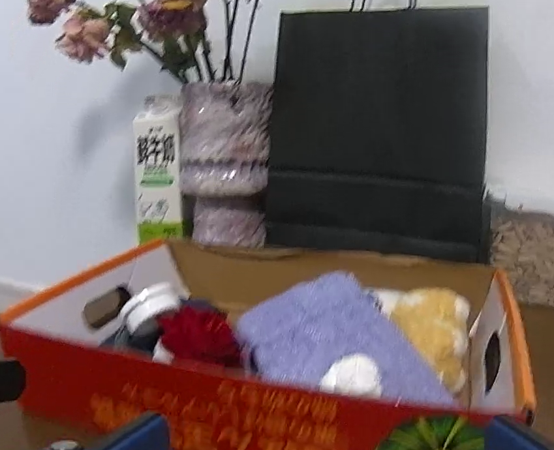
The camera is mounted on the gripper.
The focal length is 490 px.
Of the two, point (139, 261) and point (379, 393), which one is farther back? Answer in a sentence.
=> Checking point (139, 261) against point (379, 393), the farther from the camera turns out to be point (139, 261).
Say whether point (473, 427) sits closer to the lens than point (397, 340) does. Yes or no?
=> Yes.
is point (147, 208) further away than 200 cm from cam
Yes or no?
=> No.
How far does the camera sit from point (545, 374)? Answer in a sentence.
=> Point (545, 374) sits 33.7 cm from the camera.
